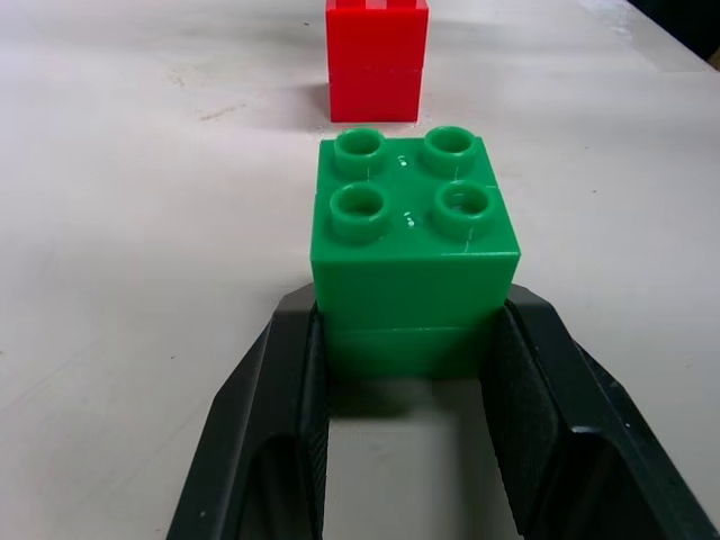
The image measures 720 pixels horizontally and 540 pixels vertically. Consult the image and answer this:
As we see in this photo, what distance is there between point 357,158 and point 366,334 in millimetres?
33

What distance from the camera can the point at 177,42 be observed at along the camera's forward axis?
20.7 cm

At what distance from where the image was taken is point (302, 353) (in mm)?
71

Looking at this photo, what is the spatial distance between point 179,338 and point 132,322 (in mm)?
14

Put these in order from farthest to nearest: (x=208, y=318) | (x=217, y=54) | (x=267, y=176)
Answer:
(x=217, y=54) → (x=267, y=176) → (x=208, y=318)

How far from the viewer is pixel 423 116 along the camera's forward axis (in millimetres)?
168

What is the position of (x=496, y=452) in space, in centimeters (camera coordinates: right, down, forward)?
(2.5, 3.4, 8.1)

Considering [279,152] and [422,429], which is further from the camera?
[279,152]

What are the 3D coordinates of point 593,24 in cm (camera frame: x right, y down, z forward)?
(12.0, -12.6, 22.8)

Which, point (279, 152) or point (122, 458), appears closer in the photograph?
point (122, 458)

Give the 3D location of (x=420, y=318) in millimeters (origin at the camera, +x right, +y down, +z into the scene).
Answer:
(11, 9, 81)

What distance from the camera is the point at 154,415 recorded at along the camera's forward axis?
0.303ft

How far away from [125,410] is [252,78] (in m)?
0.144

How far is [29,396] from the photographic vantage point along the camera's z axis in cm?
9.6

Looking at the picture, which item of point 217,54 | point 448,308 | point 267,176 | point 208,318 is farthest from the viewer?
point 217,54

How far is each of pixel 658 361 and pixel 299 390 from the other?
0.269 feet

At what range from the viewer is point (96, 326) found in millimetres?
107

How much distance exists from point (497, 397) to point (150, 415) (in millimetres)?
71

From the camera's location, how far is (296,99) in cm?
17.5

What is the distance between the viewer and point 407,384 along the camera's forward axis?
3.51 inches

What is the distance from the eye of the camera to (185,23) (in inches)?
8.66

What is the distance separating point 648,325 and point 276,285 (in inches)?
3.56
